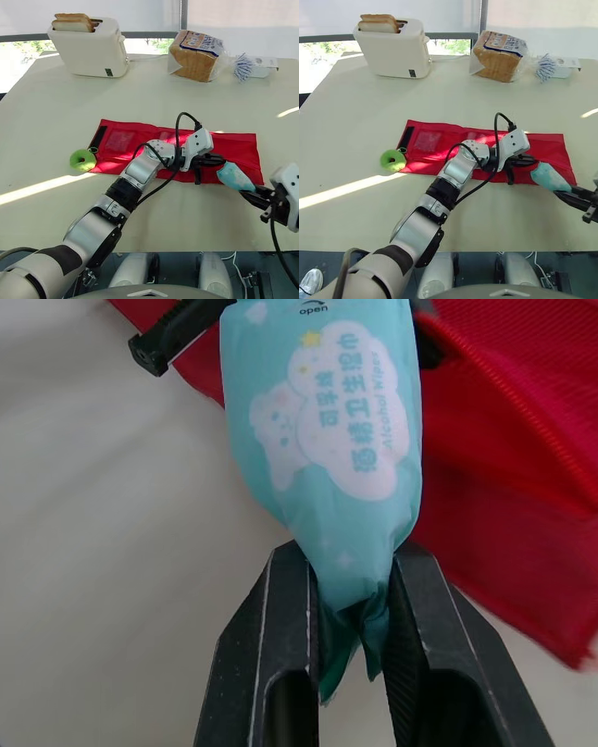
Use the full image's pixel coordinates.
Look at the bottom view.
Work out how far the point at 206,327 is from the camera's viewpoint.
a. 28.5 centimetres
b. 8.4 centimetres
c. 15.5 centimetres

c

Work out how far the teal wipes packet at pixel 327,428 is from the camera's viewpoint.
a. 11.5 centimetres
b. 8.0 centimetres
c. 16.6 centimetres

b

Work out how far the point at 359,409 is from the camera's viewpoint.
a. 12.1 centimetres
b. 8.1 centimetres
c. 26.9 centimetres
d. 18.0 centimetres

b

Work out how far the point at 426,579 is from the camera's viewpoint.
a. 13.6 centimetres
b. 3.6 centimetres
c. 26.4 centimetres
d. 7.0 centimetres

d

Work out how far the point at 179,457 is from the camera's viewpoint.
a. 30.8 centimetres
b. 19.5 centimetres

b

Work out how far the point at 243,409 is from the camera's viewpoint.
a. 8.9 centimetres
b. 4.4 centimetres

a

